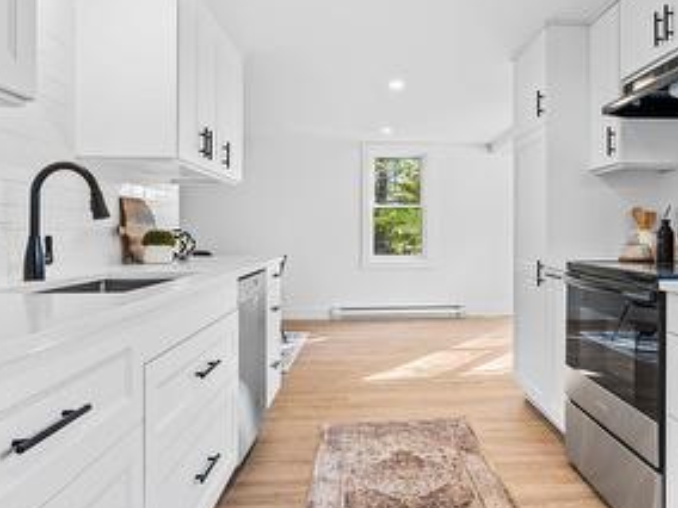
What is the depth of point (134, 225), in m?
2.688
